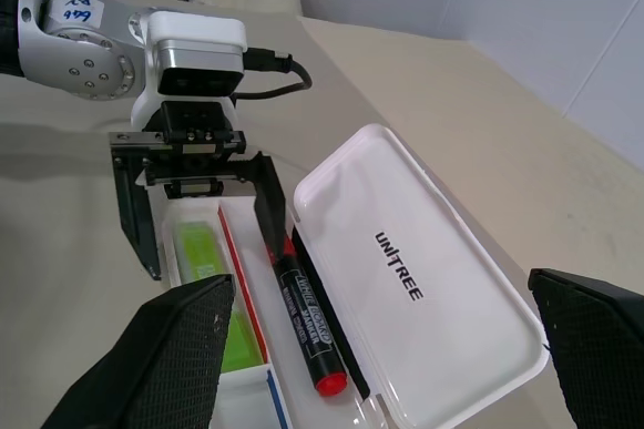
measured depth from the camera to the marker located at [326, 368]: 0.24 m
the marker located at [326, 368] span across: 0.02 m
